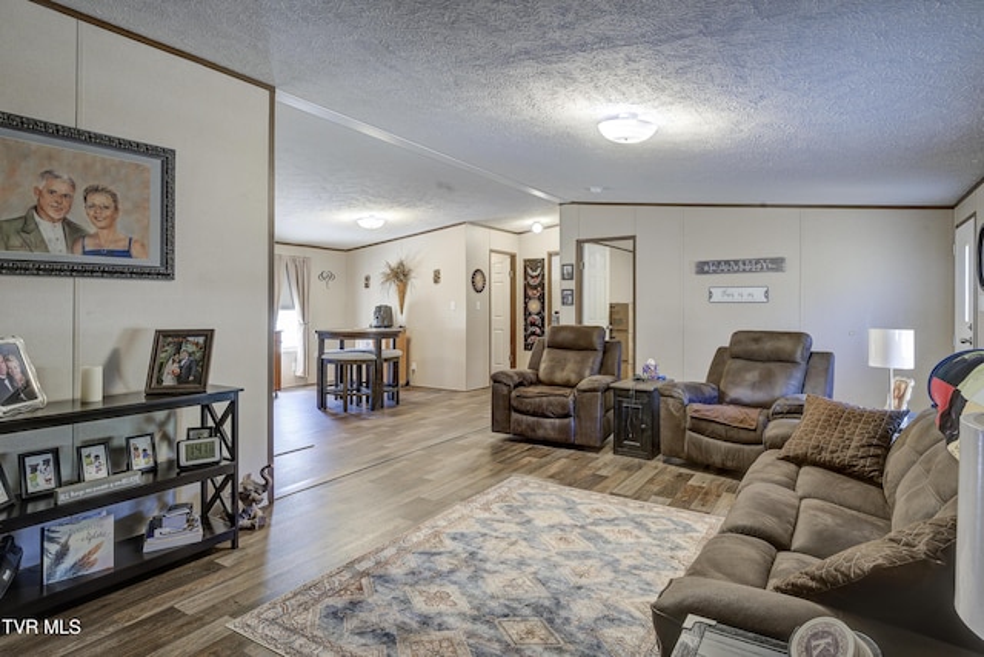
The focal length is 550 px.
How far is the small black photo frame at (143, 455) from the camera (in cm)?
246.3
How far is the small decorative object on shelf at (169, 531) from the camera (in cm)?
245.9
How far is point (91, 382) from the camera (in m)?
2.281
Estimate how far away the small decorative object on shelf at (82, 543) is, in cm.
214.6
